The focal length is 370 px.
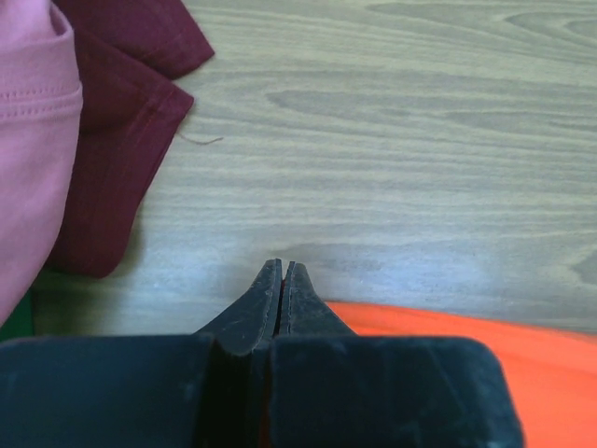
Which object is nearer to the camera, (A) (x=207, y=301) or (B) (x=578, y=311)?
(A) (x=207, y=301)

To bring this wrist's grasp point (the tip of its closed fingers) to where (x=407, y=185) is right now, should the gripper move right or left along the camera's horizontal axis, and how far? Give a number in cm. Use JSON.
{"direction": "right", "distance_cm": 7.1}

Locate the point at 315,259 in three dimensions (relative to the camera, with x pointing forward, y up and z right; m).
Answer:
(0.210, -0.017, 0.008)

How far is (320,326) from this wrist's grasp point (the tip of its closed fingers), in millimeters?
68

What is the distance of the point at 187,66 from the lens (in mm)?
212

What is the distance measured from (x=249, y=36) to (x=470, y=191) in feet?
0.551

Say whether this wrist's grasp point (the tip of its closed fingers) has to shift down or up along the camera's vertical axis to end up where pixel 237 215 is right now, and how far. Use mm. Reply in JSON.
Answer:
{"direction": "up", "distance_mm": 24}

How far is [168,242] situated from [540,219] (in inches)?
9.01

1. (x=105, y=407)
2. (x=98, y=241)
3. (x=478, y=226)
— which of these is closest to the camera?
(x=105, y=407)

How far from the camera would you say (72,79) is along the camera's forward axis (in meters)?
0.141

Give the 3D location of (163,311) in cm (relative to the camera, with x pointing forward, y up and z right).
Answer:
(19.7, -4.4, -7.4)

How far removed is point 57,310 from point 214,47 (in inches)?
6.84

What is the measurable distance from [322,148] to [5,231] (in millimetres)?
157

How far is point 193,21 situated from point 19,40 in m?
0.103

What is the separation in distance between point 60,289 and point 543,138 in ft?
1.006

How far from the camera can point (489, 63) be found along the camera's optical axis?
0.795 ft

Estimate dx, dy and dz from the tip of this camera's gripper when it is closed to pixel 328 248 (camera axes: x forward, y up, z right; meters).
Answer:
(0.063, 0.005, 0.022)

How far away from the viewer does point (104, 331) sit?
0.192 m

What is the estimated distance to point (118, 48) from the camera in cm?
18.0

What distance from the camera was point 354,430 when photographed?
1.14 inches

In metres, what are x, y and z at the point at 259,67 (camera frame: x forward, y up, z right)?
(0.222, 0.099, -0.025)

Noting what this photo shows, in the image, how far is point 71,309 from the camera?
0.627 ft

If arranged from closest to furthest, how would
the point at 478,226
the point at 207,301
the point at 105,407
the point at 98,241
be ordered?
the point at 105,407, the point at 98,241, the point at 207,301, the point at 478,226

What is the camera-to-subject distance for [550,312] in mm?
223

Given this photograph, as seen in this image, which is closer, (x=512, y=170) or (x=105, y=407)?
(x=105, y=407)

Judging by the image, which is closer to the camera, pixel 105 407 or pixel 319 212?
pixel 105 407

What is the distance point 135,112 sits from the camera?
189 mm
